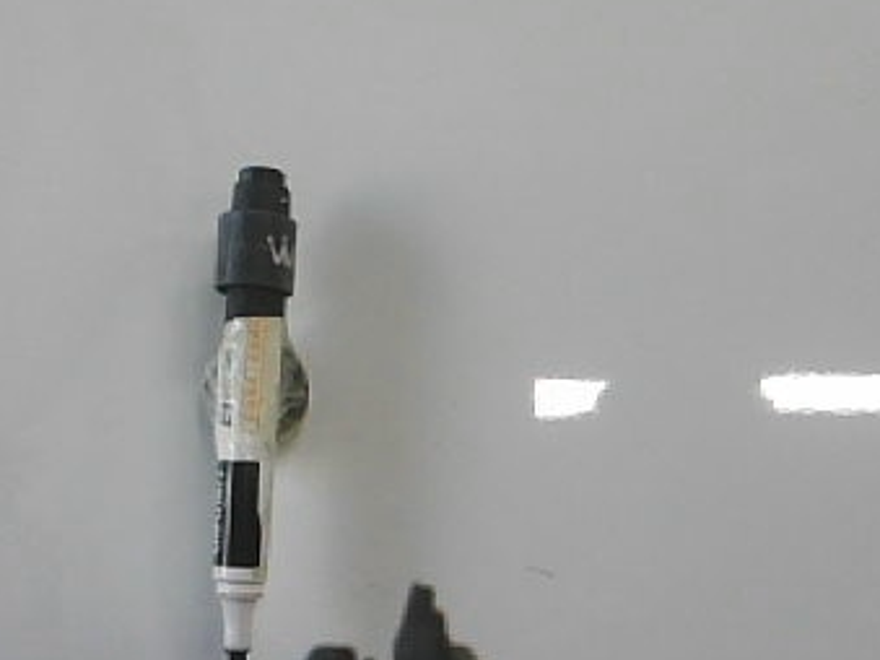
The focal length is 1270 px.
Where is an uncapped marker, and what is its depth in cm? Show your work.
Location: (250, 414)
Endpoints: (225, 650), (262, 168)
Size in pixels = sqrt((262 - 225)^2 + (650 - 168)^2) = 483 px
Real size: about 13.0 cm
Depth = focal length * real size / size in pixels = 1270 * 13.0 / 483 = 34.2 cm
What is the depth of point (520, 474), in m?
0.361
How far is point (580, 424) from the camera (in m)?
0.361
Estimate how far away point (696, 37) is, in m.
0.369
